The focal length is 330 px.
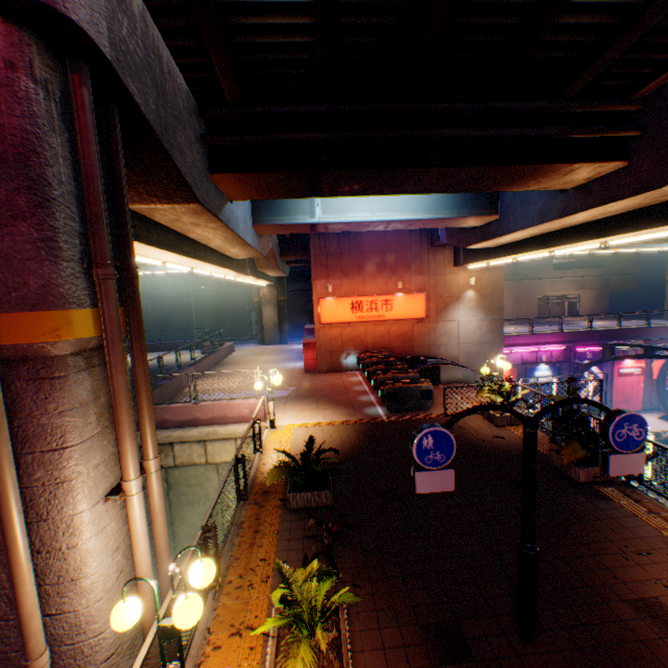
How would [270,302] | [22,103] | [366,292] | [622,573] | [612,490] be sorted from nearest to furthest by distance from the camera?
[22,103]
[622,573]
[612,490]
[366,292]
[270,302]

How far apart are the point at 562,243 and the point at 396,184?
24.2 ft

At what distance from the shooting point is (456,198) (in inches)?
514

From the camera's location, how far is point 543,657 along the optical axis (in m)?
4.45

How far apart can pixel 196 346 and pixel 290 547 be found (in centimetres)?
3087

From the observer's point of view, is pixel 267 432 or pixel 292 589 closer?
pixel 292 589

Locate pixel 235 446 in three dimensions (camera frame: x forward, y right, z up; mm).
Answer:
(13070, -3860, -4391)

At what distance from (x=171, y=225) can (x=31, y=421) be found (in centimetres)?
597

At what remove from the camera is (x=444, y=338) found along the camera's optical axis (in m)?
21.6

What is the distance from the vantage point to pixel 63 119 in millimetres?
3623

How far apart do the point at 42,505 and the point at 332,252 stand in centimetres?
1841

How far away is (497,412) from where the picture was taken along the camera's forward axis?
39.2 feet

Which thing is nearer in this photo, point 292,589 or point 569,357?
point 292,589

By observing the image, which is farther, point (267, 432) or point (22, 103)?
point (267, 432)

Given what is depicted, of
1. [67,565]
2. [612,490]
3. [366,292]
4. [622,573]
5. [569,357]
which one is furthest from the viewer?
[569,357]

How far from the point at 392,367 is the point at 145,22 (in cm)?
1494

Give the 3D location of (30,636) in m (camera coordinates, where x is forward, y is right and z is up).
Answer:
(3.52, -3.20, -3.19)

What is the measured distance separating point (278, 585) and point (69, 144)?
705cm

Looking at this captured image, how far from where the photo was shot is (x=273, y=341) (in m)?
34.2

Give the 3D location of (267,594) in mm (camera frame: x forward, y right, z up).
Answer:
(5582, -1108, -4352)

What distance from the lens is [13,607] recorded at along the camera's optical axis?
150 inches

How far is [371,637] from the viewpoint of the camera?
4820mm

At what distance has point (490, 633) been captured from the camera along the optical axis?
4.79 meters
